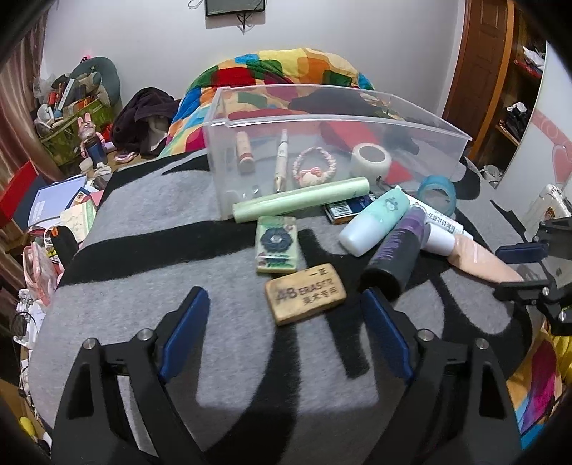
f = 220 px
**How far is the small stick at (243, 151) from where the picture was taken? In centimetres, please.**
13.1

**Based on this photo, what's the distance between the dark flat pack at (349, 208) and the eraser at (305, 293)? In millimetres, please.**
83

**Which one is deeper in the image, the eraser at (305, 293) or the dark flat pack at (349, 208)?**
dark flat pack

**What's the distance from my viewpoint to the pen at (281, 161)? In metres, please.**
0.144

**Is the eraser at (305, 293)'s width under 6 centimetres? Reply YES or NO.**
YES.

